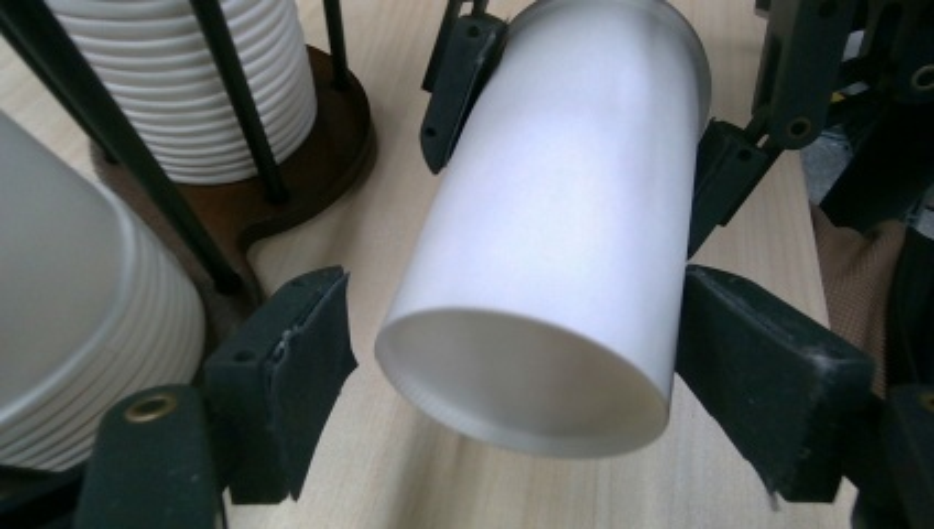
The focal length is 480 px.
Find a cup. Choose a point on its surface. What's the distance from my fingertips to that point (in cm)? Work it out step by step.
Where the fingertips would meet: at (508, 296), depth ≈ 11.4 cm
Cup: at (551, 254), depth ≈ 7.7 cm
Forward = object depth - fingertip depth = 7.7 - 11.4 = -3.7 cm
Right of the fingertips ≈ 0.4 cm
Down from the fingertips ≈ -0.9 cm
Distance = √(forward² + right² + down²) = √((-3.7)² + 0.4² + (-0.9)²) = 3.8 cm
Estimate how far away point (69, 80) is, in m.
0.09
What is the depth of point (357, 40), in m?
0.24
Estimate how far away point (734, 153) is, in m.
0.11
